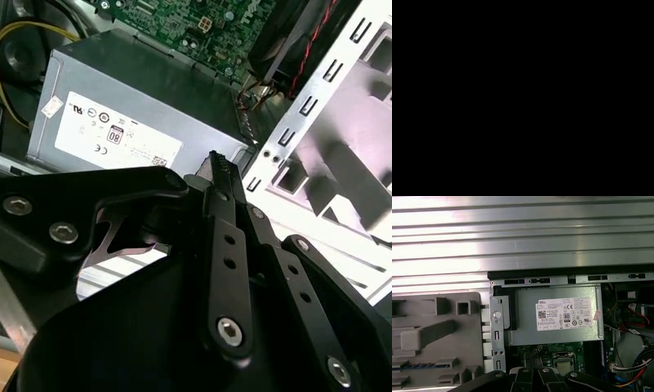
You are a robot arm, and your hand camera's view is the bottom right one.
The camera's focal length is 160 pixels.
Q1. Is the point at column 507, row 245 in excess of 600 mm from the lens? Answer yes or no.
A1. no

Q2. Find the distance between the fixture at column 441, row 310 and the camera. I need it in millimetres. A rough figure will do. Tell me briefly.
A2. It's 348 mm away.

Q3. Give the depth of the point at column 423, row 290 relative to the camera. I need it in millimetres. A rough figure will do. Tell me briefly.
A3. 377 mm.

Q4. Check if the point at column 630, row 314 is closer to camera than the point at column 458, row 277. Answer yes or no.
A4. yes

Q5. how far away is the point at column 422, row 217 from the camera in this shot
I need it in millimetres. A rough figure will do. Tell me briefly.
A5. It's about 381 mm away.

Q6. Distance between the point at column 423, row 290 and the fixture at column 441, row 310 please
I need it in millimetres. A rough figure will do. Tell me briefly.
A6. approx 79 mm

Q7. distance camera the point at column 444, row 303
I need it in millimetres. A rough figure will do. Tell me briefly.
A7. I'd estimate 361 mm.

